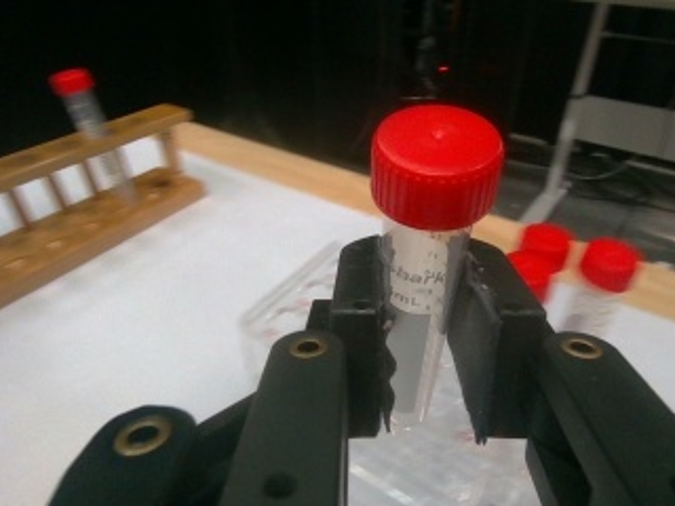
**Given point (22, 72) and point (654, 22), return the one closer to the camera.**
Point (22, 72) is nearer the lens.

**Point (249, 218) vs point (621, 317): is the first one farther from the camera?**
yes

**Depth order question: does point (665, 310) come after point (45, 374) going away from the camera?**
yes

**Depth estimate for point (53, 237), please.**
Somewhere near 15.1 in.

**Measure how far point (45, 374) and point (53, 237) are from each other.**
roughly 5.4 in

